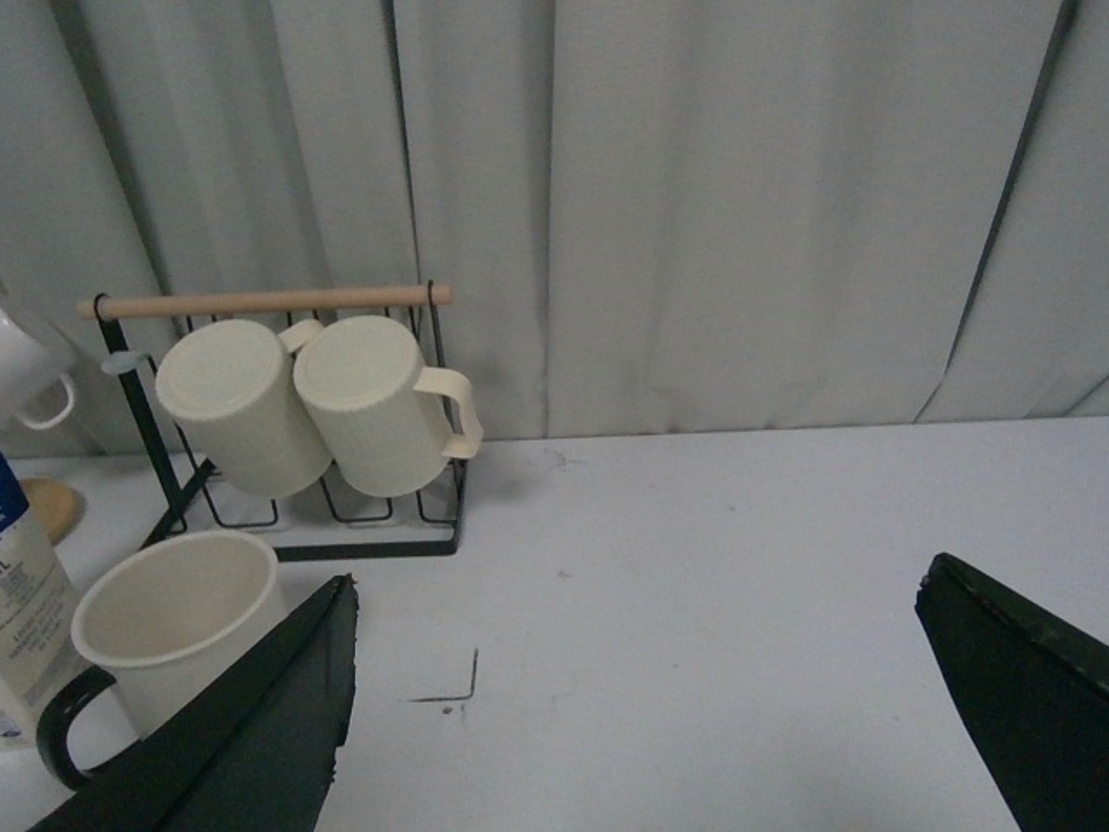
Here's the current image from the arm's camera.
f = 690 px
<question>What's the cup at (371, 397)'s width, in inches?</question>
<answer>My estimate is 3.2 inches.</answer>
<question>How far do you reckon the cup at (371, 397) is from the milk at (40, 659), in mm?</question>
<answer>About 213 millimetres, straight-line.</answer>
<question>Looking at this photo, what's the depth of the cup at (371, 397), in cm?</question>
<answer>I'd say 38.9 centimetres.</answer>
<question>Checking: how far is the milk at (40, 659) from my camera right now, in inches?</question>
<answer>Depth: 13.7 inches.</answer>
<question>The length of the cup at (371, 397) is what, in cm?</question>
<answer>Somewhere around 11.7 centimetres.</answer>
